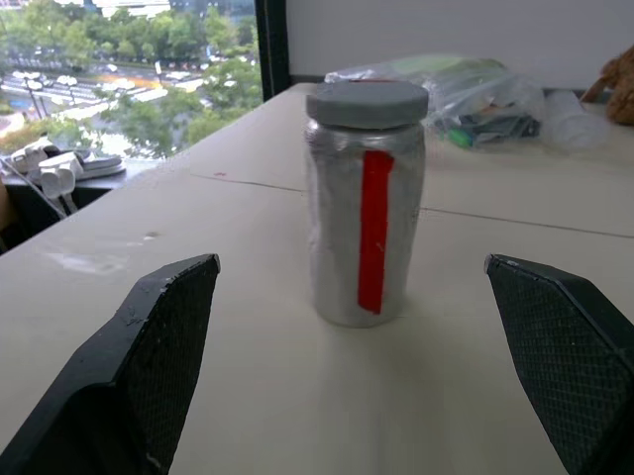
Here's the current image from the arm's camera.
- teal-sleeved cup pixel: teal-sleeved cup not visible
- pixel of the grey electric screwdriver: not in view
- the jar distance to camera: 16.0 cm
